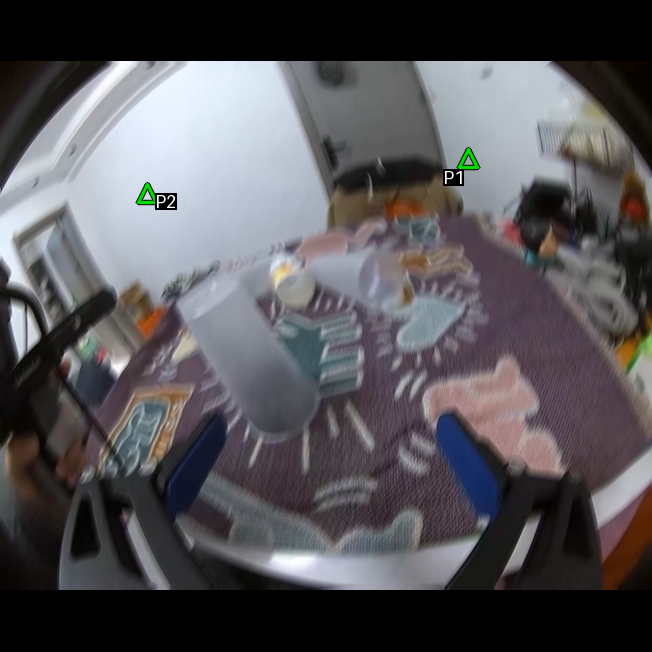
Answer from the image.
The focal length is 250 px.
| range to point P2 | 143.5 cm |
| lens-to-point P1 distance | 96.0 cm |
